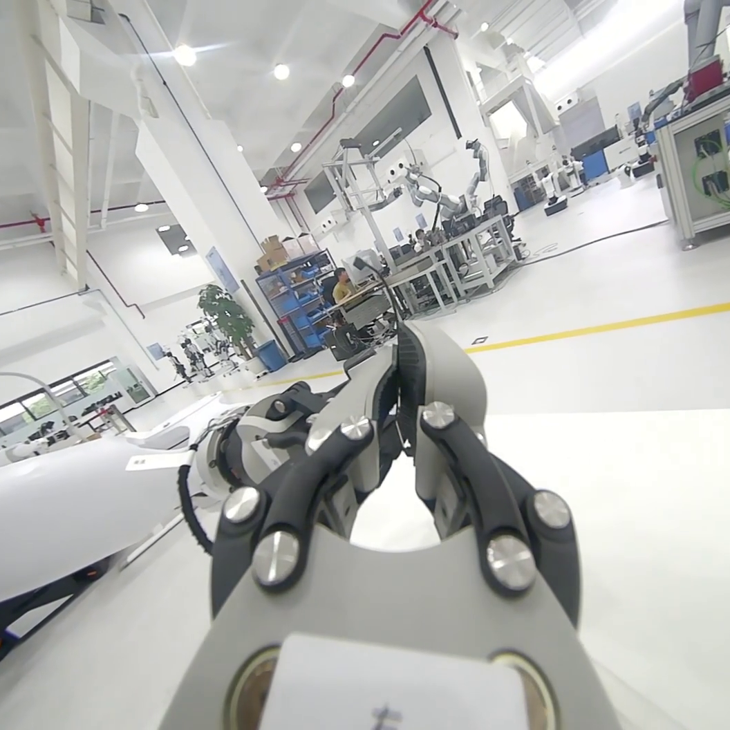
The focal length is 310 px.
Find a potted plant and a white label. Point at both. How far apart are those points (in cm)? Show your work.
Potted plant: pixel (214, 300), depth ≈ 505.7 cm
White label: pixel (328, 683), depth ≈ 4.3 cm
Gap in the image plane ≈ 308.0 cm
Depth gap = 505.7 - 4.3 = 501.4 cm
Straight-line distance = √(gap in the image plane² + depth gap²) = √(308.0² + 501.4²) = 588.4 cm
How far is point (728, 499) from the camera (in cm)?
26.7
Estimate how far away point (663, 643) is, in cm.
20.7
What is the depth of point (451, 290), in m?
3.87
